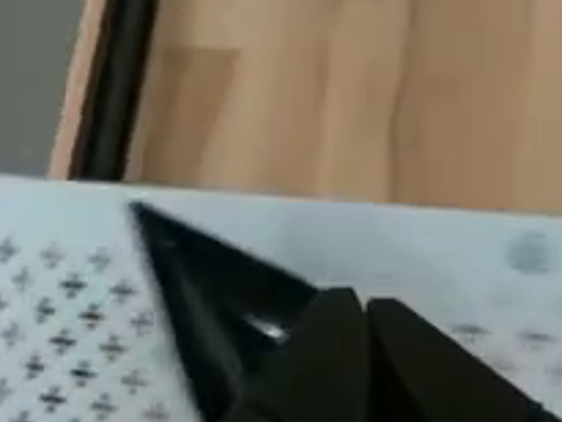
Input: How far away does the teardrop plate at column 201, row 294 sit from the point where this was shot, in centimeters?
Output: 21.8 centimeters
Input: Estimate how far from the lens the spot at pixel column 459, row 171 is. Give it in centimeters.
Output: 38.9 centimeters
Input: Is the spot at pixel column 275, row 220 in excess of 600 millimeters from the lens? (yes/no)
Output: no
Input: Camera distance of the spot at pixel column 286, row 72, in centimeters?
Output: 42.3 centimeters
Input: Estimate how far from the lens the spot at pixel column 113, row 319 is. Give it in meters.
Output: 0.251 meters
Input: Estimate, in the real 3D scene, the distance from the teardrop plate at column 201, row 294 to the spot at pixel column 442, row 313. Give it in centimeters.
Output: 6.1 centimeters
